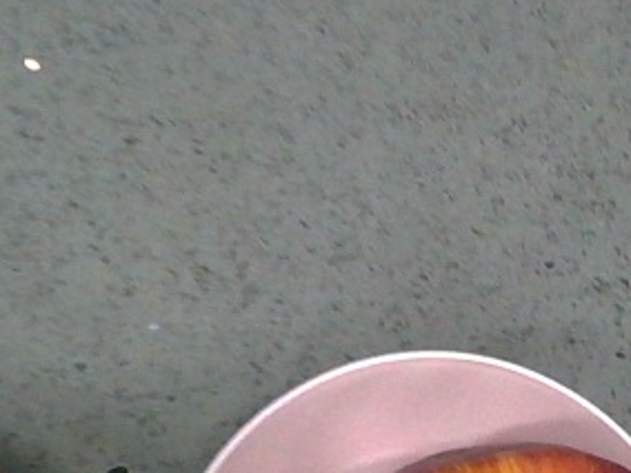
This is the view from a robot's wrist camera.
The point at column 34, row 345 closer than 200 mm to the lens? (Y/N)
N
Depth-wise, the point at column 132, row 200 or the point at column 92, row 445: which comes first? Tell me briefly.
The point at column 92, row 445, it seems.
Nearer to camera: the point at column 612, row 447, or the point at column 523, row 245? Tell me briefly.
Going with the point at column 612, row 447.
Can you tell how far the point at column 127, row 400 is from the camera in millimeters? Answer in a sentence.
It's 276 mm away.
Checking: how far is the point at column 607, row 156 from my camera right now in millimeters? Tell me briefly.
About 338 mm from the camera.
What's the spatial distance between the point at column 132, row 200 and the point at column 127, row 400 in millimeters? Tell me briefly.
Around 82 mm, point to point.
